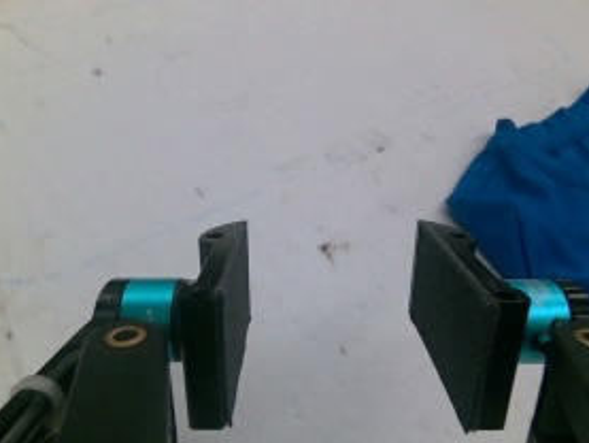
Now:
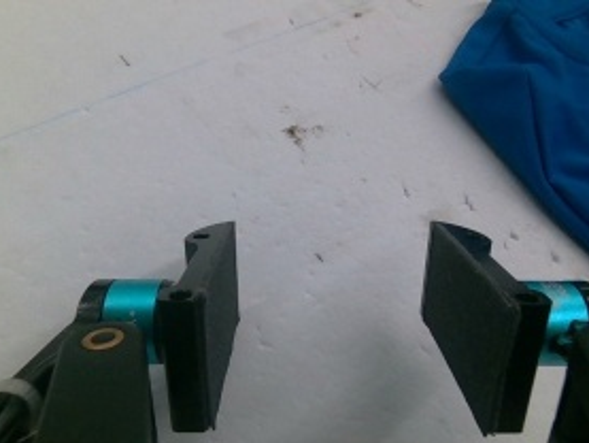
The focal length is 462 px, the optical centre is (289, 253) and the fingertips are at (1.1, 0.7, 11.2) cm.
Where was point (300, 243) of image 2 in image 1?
[329, 339]
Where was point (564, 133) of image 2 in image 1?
[547, 250]
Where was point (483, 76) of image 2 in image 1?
[478, 205]
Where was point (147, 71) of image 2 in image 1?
[216, 200]
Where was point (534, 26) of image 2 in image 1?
[527, 158]
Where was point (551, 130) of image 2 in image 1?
[535, 249]
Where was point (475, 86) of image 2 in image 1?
[472, 212]
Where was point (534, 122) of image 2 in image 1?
[521, 243]
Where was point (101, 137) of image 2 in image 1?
[181, 253]
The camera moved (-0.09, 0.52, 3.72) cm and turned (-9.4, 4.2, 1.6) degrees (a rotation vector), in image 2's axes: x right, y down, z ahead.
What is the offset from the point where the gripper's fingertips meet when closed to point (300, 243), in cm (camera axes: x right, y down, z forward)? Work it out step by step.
Same point in image 1: (329, 339)
Lens distortion: small
With the camera's turn undone = (329, 339) rotated by (9.4, -4.2, -1.6) degrees = (296, 261)
Shift in y = 261 - 243 = 18 px
Pixels from centre = 261 - 253 = 8 px
Depth = (focal length * move down - pixels from centre * move ahead) / shift = (462 * 0.52 - 8 * 3.72) / 18 = (240.24 - 29.76) / 18 = 210.48 / 18 = 11.7 cm
Right of the camera = (x - centre x) * depth / focal length = (300 - 289) * 11.7 / 462 = 0.3 cm
Down from the camera = (y - centre y) * depth / focal length = (243 - 253) * 11.7 / 462 = -0.3 cm
From the fingertips = (right, down, depth) - fingertips = (0.3, -0.3, 11.7) - (1.1, 0.7, 11.2) = (-0.8, -1.0, 0.5) cm
If I closed now, would that point be between the fingertips? maybe
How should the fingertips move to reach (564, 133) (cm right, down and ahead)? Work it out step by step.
Same point in image 1: (547, 250)
Lens distortion: small
With the camera's turn undone = (547, 250) rotated by (9.4, -4.2, -1.6) degrees = (507, 168)
Shift in x = 507 - 564 = -57 px
Pixels from centre = 507 - 289 = 218 px
Depth = (focal length * move right - pixels from centre * move ahead) / shift = (462 * (-0.09) - 218 * 3.72) / (-57) = (-41.58 - 810.96) / (-57) = -852.54 / (-57) = 15.0 cm
Right of the camera = (x - centre x) * depth / focal length = (564 - 289) * 15.0 / 462 = 8.9 cm
Down from the camera = (y - centre y) * depth / focal length = (133 - 253) * 15.0 / 462 = -3.9 cm
From the fingertips = (right, down, depth) - fingertips = (8.9, -3.9, 15.0) - (1.1, 0.7, 11.2) = (7.8, -4.6, 3.8) cm
If I closed now, would that point be between the fingertips? no
